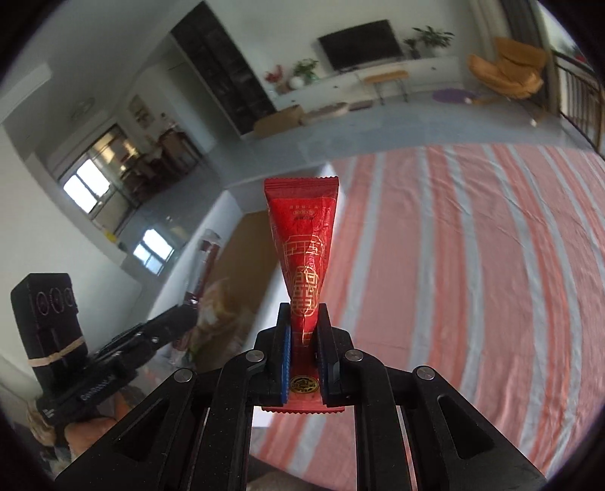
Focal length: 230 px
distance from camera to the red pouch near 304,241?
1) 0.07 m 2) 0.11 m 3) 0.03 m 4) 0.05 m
2) 0.11 m
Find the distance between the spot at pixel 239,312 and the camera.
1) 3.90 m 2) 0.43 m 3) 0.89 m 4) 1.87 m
2) 0.43 m
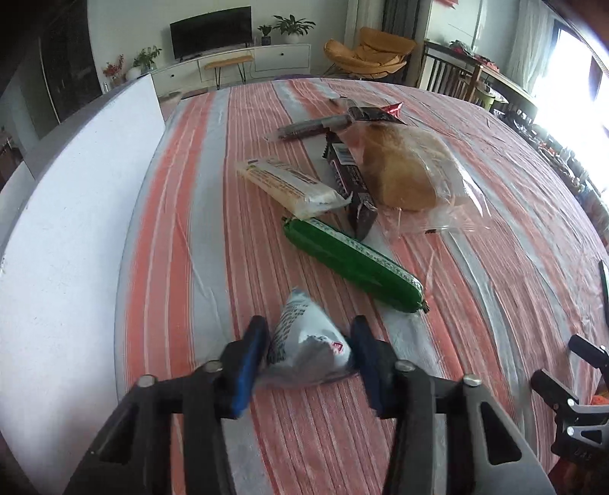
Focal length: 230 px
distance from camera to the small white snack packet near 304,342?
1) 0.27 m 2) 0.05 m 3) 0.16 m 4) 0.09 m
4) 0.09 m
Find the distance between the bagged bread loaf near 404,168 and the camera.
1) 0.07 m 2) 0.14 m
2) 0.14 m
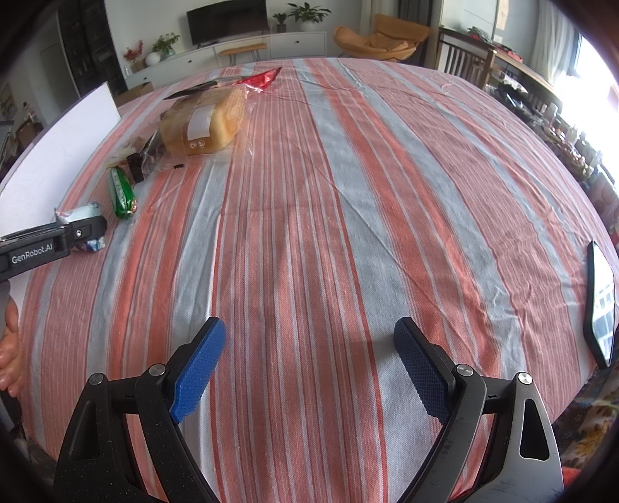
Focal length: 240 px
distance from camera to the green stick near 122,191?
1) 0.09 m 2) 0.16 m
2) 0.16 m
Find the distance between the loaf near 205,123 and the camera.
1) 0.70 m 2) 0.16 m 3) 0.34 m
2) 0.16 m
